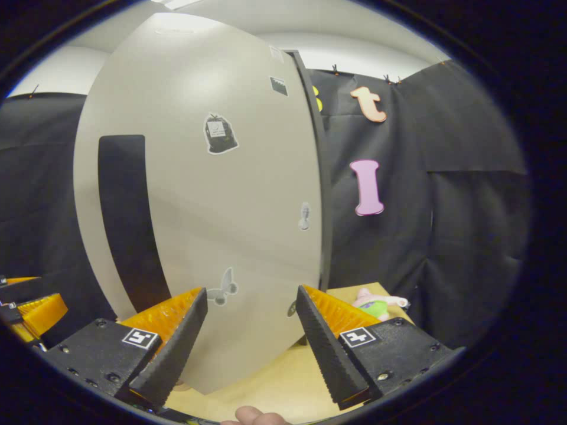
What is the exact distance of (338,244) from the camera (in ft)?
3.13

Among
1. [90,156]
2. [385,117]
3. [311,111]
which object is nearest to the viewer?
[90,156]

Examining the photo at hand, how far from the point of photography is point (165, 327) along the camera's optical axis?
0.07m

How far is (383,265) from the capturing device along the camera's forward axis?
3.108ft

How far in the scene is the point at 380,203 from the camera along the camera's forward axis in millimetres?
921

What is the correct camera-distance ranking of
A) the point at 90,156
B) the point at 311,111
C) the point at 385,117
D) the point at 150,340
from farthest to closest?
the point at 385,117
the point at 311,111
the point at 90,156
the point at 150,340

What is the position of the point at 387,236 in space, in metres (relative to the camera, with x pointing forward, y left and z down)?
(0.935, -0.584, 0.141)

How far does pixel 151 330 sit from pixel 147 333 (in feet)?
0.04

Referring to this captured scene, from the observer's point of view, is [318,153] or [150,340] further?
[318,153]

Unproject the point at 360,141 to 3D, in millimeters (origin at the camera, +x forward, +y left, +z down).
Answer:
(923, -440, -431)

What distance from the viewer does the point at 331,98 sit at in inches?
36.26

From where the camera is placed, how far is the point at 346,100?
0.91 meters

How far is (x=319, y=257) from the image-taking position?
1.288 feet

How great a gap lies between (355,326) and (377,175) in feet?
3.30

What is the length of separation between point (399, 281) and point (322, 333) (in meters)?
1.19

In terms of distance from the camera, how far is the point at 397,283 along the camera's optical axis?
946 millimetres

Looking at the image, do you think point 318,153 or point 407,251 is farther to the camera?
point 407,251

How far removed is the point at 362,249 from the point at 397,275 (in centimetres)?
33.2

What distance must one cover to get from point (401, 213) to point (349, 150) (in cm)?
47.6

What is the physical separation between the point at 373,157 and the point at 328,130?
0.29 metres

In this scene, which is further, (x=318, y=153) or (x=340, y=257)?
(x=340, y=257)

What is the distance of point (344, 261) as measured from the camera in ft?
3.15

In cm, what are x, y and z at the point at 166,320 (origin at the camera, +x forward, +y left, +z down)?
(7.8, 6.4, 7.2)
